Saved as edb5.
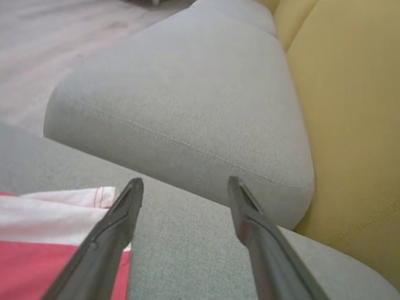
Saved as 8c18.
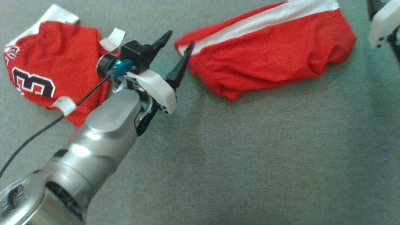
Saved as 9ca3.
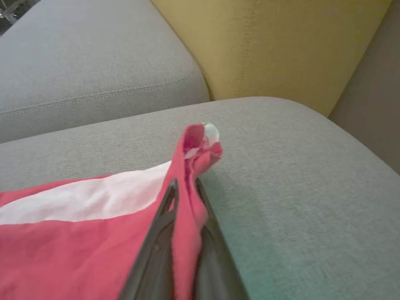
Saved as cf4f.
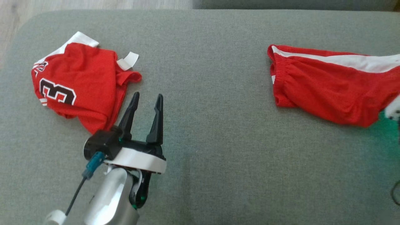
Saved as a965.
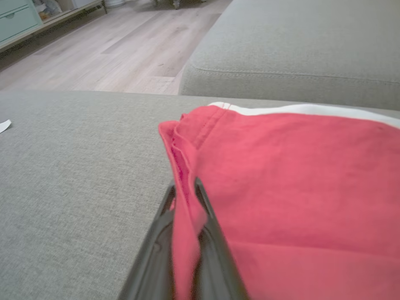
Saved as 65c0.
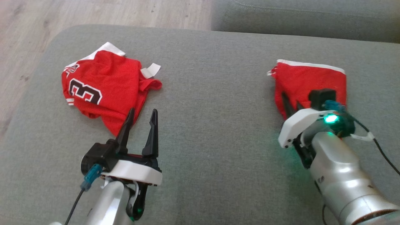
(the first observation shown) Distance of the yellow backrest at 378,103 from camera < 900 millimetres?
Yes.
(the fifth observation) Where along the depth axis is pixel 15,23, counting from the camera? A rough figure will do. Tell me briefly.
Maybe 1569 millimetres.
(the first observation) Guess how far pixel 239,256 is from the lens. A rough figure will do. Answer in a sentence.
I'd say 211 millimetres.
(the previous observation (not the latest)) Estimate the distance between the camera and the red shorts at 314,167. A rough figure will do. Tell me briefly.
About 158 millimetres from the camera.
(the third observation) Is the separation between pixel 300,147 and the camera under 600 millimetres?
Yes.
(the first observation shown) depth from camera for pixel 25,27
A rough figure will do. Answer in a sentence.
The camera is 1156 millimetres from pixel 25,27.
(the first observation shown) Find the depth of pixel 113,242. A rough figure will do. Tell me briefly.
Maybe 67 millimetres.
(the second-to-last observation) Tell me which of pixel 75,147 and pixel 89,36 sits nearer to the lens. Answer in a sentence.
The nearer one is pixel 75,147.
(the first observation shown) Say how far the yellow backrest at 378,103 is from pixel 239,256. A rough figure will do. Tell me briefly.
Close to 401 millimetres.
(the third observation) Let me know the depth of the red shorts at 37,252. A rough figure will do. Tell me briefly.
Approximately 132 millimetres.
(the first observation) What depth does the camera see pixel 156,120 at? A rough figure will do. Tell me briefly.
Somewhere near 373 millimetres.
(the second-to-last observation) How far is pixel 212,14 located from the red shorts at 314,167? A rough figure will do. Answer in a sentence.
I get 2152 millimetres.
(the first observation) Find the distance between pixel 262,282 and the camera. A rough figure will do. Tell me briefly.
Estimated at 67 millimetres.
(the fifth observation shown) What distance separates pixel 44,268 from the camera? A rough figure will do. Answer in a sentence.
The depth is 126 millimetres.
